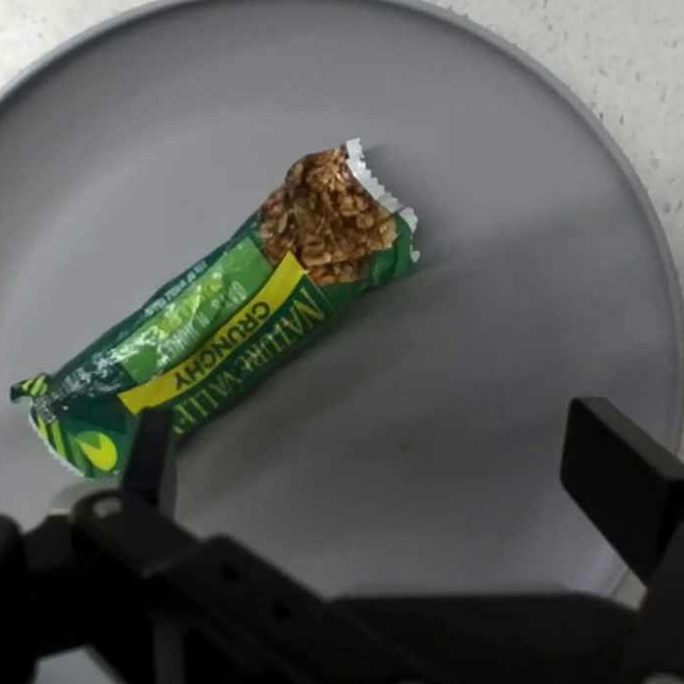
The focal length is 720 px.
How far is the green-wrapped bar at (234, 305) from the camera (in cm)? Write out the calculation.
Physical size ≈ 13.0 cm
Opposite edges: (48, 446), (388, 189)
Size in the image = √((388 − 48)² + (446 − 189)²) = 426 px
Depth = focal length × physical size / size in the image = 720 × 13.0 / 426 = 22.0 cm
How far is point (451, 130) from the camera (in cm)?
23.1
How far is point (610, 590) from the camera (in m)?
0.256
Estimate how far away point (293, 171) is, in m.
0.213
